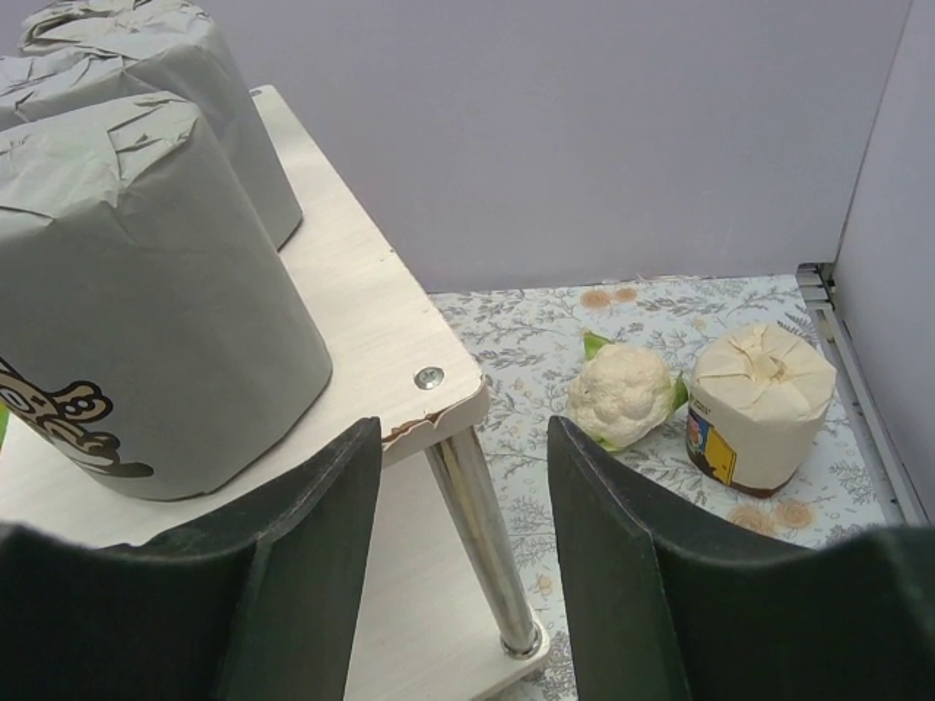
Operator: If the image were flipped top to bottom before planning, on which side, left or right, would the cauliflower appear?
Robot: right
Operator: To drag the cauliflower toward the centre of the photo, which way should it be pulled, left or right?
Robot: left
